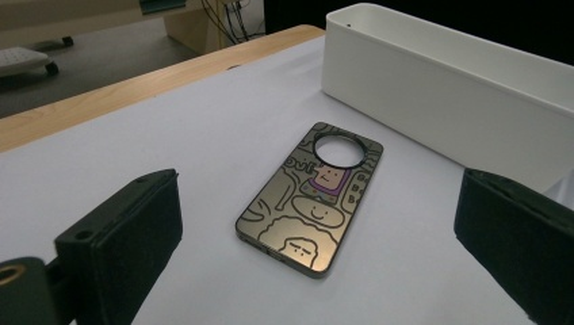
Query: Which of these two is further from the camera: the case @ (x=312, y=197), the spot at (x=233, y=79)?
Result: The spot at (x=233, y=79).
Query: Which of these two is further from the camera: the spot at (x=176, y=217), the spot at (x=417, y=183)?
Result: The spot at (x=417, y=183).
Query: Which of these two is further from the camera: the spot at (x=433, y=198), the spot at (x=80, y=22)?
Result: The spot at (x=80, y=22).
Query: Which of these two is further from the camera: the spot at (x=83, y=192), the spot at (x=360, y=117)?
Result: The spot at (x=360, y=117).
